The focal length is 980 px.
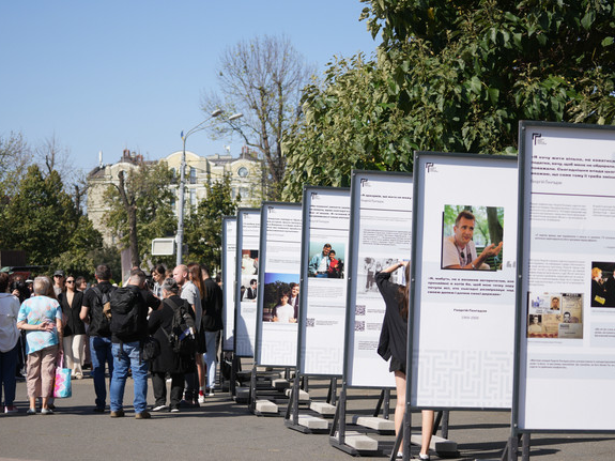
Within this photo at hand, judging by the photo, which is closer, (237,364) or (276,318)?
(276,318)

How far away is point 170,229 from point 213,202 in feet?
46.0

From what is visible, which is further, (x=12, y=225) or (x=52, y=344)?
(x=12, y=225)

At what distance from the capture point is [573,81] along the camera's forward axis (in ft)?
43.4

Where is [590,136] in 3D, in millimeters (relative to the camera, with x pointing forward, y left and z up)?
(7002, -2001, 665)

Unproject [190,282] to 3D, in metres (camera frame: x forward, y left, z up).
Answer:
(14.55, 1.73, -0.78)

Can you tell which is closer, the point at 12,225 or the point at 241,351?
the point at 241,351

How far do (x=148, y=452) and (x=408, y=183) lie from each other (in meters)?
3.73

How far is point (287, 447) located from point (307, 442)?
595 millimetres

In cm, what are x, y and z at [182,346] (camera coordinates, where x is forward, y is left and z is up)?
(1323, 169, -156)

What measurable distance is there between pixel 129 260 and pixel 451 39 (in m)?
12.0

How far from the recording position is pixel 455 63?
40.8 ft

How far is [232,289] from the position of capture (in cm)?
1692

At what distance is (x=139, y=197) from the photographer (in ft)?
258

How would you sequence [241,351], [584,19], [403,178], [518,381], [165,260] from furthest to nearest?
[165,260] > [241,351] > [584,19] > [403,178] > [518,381]

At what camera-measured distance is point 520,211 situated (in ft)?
22.4

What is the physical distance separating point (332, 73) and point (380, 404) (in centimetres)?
588

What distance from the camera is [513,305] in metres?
8.07

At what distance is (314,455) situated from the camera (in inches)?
377

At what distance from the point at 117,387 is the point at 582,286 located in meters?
7.33

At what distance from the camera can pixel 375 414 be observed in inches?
493

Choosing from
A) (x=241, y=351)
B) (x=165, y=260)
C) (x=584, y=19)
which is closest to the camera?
(x=584, y=19)

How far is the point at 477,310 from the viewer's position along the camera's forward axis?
26.3 ft
